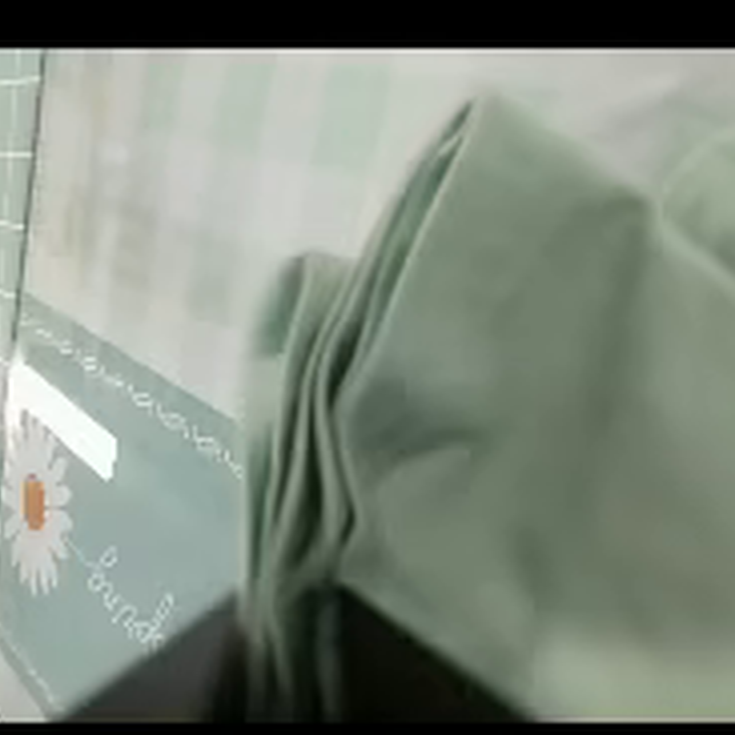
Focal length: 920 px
In terms of distance from the camera, does the spot at <178, 255> exceed the spot at <644, 158>?
Yes.
Which one is farther, camera-wise: the spot at <226, 327> or the spot at <704, 327>?
The spot at <226, 327>.
checking depth order, the spot at <14, 166> or the spot at <150, 291> nearer the camera?
The spot at <150, 291>.
